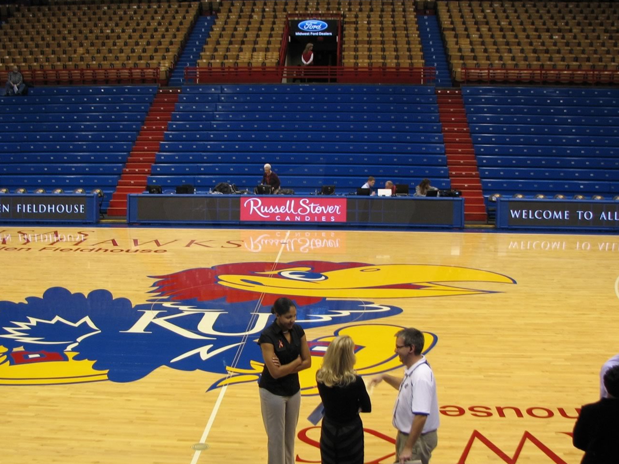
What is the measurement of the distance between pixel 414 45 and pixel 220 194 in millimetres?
12158

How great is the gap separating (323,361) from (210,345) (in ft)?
15.6

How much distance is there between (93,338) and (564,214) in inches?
588

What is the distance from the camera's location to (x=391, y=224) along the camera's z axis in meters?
20.1

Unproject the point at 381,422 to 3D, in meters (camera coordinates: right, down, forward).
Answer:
(0.71, 1.88, 6.83)

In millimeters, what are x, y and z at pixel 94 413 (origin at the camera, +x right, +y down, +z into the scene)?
(-2184, 1848, 6952)

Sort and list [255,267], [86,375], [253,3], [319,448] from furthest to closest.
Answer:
[253,3] → [255,267] → [86,375] → [319,448]

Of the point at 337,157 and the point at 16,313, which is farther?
the point at 337,157

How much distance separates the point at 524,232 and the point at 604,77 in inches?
385

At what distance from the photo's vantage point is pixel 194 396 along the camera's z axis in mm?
7473

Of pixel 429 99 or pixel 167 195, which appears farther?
pixel 429 99

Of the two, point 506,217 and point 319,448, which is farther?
point 506,217

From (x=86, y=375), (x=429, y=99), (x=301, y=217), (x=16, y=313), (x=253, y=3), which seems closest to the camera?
(x=86, y=375)

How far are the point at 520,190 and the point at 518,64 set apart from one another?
274 inches

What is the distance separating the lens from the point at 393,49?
2783cm

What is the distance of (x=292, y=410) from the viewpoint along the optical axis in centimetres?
531

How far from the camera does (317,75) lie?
2711 cm

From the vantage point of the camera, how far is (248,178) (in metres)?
22.7

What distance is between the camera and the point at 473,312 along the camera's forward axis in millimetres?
10926

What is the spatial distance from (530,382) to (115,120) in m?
20.7

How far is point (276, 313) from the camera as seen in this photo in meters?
5.25

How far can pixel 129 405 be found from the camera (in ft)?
23.5

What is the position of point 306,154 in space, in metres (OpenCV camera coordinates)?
(-0.10, -2.63, 23.48)
